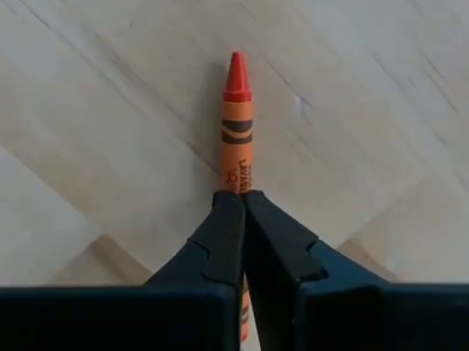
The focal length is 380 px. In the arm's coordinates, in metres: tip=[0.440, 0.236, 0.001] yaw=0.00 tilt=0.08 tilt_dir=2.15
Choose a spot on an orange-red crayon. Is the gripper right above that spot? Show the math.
Orange-red crayon: at (235, 132)
Going straight down, the gripper lands at: (245, 199)
Error right in the image ≈ -0.004 m
Error up in the image ≈ 0.023 m
Image right, in the arm's axes = (cos(yaw), sin(yaw)) = (cos(0.00), sin(0.00)) = (1.000, 0.000)
Image up, in the arm's axes = (-sin(yaw), cos(yaw)) = (0.000, 1.000)
Move = error right · image right + error up · image up = -0.004 · (1.000, 0.000) + 0.023 · (0.000, 1.000) = (-0.004, 0.023) m
Goal = tip + move = (0.440, 0.236) + (-0.004, 0.023) = (0.436, 0.259) m
Distance to move = √((-0.004)² + 0.023²) = 0.023 m
Lined up (within 0.02 m)? 0.023 ≥ 0.02, so no
